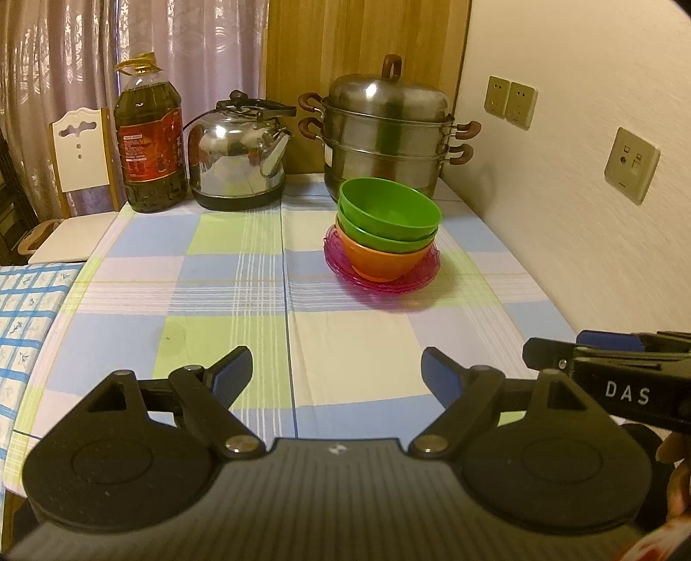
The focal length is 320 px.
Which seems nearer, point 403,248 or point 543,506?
point 543,506

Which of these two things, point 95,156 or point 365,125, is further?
point 95,156

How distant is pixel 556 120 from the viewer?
43.7 centimetres

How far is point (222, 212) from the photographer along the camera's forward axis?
0.652 meters

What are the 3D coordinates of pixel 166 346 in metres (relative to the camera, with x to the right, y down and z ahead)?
(-0.226, 0.097, 0.377)

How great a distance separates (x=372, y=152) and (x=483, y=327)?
36.9cm

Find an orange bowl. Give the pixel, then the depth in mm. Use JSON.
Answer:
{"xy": [380, 261], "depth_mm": 432}

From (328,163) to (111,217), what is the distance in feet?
3.921

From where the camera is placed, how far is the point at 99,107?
1166 millimetres

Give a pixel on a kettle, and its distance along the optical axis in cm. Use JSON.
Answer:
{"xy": [238, 156], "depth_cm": 60.1}

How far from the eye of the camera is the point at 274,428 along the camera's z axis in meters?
0.313

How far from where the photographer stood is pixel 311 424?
0.320 meters

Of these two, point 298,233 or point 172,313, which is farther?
point 298,233

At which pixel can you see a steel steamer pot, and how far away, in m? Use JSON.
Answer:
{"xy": [389, 130], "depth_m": 0.543}

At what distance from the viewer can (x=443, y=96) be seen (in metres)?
0.554

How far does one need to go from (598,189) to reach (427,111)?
343mm

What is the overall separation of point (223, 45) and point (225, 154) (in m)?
1.107

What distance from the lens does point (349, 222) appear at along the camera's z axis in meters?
0.421

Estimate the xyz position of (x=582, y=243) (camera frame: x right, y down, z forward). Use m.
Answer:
(0.412, -0.050, 0.425)

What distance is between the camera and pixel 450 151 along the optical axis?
0.668m

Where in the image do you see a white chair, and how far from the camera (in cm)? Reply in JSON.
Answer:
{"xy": [82, 156], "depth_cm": 109.4}
